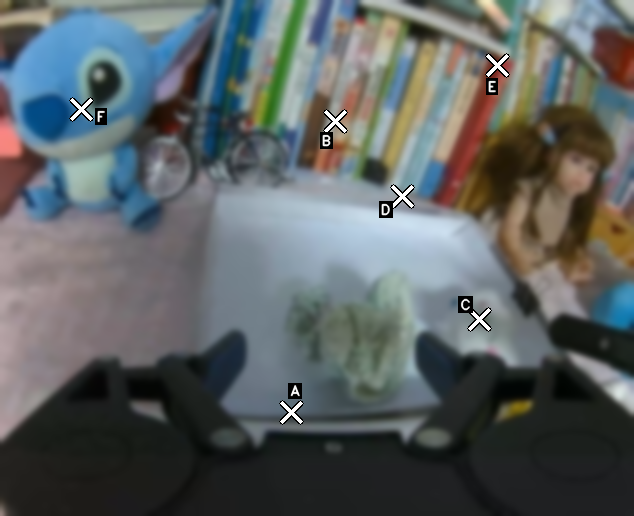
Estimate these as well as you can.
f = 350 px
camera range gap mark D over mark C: 0.232 metres
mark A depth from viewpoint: 0.196 metres
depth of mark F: 0.193 metres
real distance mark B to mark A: 0.338 metres
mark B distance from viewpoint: 0.408 metres
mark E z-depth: 0.342 metres
